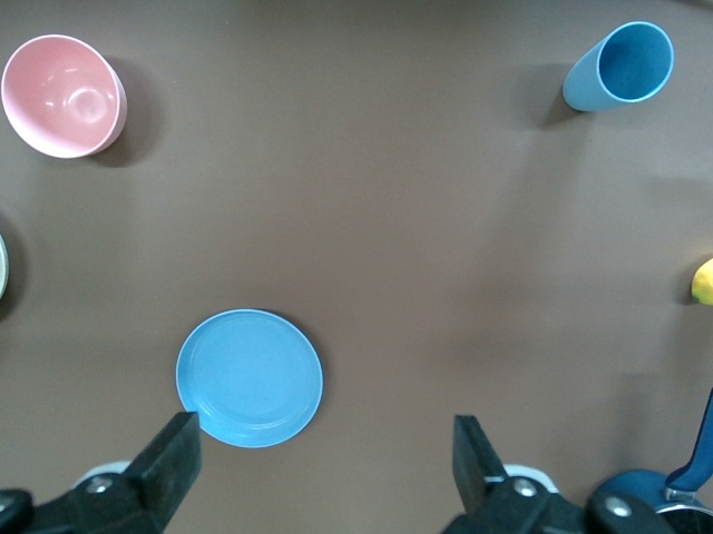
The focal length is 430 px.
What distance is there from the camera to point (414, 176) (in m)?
0.556

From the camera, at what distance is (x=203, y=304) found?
23.07 inches

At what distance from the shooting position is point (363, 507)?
2.074 feet

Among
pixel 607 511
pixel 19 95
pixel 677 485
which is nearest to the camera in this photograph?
pixel 607 511

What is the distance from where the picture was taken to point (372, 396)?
60.4cm

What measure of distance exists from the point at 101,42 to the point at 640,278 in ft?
2.495

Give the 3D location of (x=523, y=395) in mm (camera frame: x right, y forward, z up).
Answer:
(229, 602, -178)

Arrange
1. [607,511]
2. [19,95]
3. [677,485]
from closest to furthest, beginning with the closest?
[607,511] < [19,95] < [677,485]

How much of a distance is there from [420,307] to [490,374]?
13.8cm

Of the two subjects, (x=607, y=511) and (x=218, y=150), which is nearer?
(x=607, y=511)

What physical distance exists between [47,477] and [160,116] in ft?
1.804

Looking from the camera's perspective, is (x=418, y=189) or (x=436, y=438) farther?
(x=436, y=438)

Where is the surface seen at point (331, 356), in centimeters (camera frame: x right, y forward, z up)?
(-3.9, 59.6, -12.1)

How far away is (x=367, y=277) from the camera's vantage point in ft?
1.895

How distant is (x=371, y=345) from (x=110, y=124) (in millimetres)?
439

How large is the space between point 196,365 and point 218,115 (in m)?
0.337

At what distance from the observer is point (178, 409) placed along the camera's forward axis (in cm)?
61.1

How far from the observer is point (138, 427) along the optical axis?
0.616 metres

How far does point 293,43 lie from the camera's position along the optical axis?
0.532 m

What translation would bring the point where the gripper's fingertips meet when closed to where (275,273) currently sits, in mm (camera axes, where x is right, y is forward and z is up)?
(-101, 414, 54)

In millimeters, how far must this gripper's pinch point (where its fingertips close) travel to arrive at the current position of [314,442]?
493

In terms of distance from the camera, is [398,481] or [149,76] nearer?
[149,76]

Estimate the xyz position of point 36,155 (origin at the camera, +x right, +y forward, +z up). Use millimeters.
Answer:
(-422, 557, 149)

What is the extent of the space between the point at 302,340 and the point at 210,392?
15.3 cm

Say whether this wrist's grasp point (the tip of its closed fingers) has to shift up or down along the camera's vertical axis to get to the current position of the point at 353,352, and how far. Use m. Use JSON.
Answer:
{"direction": "down", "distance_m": 0.055}

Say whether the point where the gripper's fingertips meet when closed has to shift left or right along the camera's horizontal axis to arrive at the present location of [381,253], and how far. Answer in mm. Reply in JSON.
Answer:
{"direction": "right", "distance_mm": 40}

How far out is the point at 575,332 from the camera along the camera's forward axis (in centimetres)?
58.7
